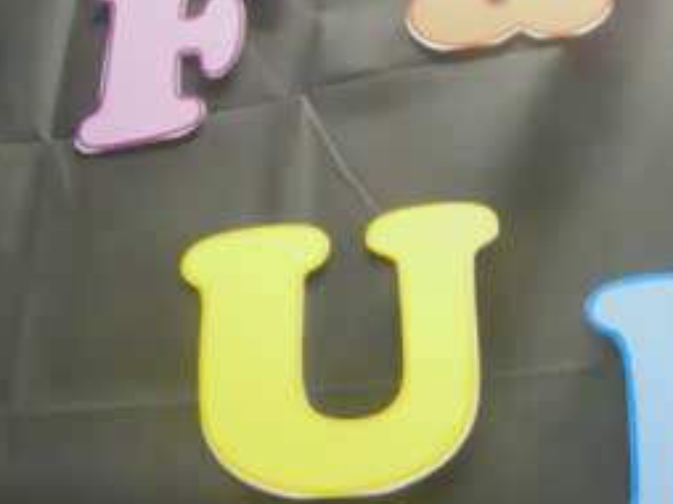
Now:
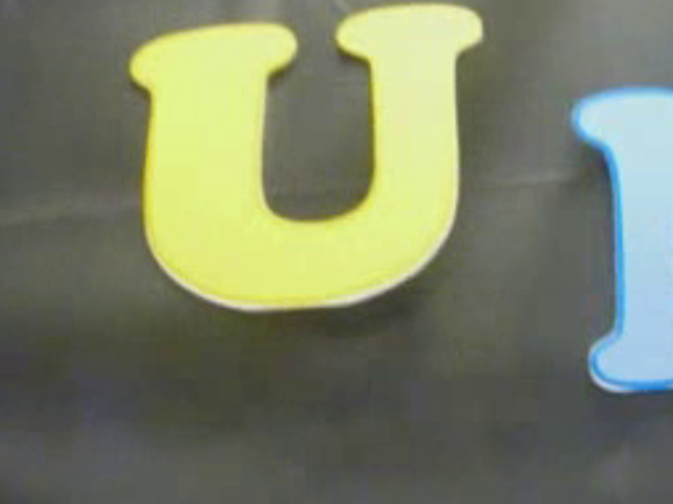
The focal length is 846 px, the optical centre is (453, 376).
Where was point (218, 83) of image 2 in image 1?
[259, 285]
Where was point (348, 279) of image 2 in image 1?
[385, 471]
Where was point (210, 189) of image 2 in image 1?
[257, 388]
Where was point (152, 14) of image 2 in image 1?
[199, 207]
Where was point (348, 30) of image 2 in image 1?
[375, 231]
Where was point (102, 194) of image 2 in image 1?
[161, 388]
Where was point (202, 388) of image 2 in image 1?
out of view
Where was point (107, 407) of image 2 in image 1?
out of view
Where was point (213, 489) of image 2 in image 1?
out of view
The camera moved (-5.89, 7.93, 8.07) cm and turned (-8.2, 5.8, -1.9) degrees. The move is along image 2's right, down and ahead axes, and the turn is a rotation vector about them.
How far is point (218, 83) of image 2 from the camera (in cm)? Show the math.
In image 1: (259, 285)
Lens distortion: too large to triangulate
Estimated depth ≈ 79.0 cm
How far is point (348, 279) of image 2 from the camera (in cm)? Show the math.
In image 1: (385, 471)
Lens distortion: too large to triangulate
Estimated depth ≈ 77.2 cm
